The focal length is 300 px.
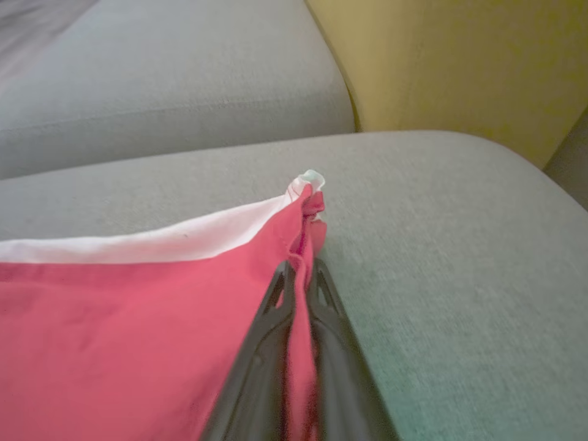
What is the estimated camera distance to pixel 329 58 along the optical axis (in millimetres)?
542

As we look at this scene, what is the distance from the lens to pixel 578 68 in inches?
13.77

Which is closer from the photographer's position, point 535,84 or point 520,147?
point 535,84

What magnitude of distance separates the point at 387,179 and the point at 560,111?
0.315 m

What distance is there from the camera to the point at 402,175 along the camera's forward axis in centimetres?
26.4

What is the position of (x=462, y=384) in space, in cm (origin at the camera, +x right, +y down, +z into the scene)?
(8.2, 8.0, 13.8)

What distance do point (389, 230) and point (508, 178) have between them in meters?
0.139

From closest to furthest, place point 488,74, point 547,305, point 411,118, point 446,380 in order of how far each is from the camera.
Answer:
point 446,380
point 547,305
point 488,74
point 411,118

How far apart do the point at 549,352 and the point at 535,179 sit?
178 millimetres

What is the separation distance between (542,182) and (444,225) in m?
0.128

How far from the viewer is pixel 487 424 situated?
0.126m

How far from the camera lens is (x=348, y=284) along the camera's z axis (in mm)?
181

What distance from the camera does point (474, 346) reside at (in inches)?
5.97

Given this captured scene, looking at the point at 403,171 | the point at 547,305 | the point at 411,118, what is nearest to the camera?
the point at 547,305

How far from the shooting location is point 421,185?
0.253 m

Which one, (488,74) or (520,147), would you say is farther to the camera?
(520,147)

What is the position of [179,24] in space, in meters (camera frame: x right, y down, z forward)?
(-0.236, -0.404, 0.646)

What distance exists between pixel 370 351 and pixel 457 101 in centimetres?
34.8

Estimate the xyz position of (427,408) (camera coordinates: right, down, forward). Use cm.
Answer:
(6.2, 8.7, 13.1)

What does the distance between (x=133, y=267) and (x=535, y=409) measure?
22.0 cm

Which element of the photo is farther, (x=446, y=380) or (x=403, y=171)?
(x=403, y=171)

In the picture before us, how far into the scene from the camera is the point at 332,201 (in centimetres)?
23.6

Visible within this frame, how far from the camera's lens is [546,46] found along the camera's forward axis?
1.085ft
